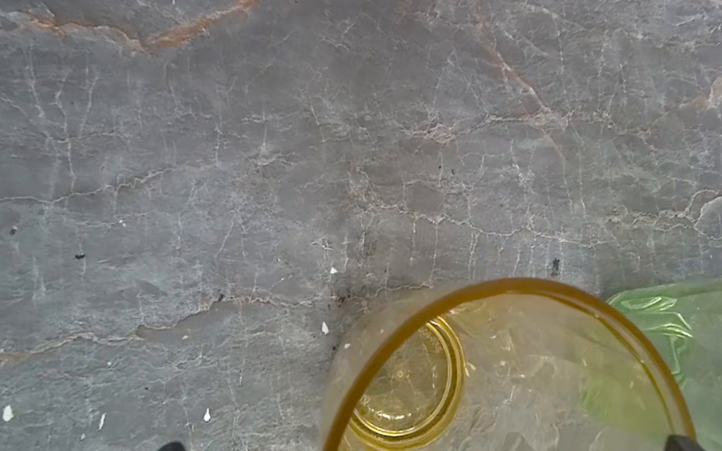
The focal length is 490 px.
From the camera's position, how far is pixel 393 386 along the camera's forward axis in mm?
233

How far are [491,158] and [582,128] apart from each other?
2.24 inches

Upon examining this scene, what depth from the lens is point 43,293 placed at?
0.731 ft

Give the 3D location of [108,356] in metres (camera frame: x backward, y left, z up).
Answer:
(-0.223, 0.101, -0.049)

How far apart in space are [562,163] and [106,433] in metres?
0.239

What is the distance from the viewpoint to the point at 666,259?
0.254 meters

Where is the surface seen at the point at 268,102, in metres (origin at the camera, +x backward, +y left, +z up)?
(-0.239, 0.041, 0.055)

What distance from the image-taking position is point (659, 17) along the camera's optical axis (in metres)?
0.268

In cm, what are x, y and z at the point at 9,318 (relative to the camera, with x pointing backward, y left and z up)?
(-22.1, 13.7, -3.4)

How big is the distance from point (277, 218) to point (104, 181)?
0.073 meters

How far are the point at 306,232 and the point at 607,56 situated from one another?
192mm

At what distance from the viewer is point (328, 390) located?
0.228m

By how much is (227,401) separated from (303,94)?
0.133 meters

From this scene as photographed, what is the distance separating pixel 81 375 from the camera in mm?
222

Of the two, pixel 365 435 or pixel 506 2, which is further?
pixel 506 2

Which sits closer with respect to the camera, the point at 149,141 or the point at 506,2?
the point at 149,141

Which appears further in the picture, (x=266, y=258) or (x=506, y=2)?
(x=506, y=2)

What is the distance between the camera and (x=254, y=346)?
0.229 m

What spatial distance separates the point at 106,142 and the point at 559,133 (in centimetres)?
21.9

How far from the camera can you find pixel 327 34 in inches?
9.62

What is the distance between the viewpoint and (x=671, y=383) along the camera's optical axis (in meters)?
0.102
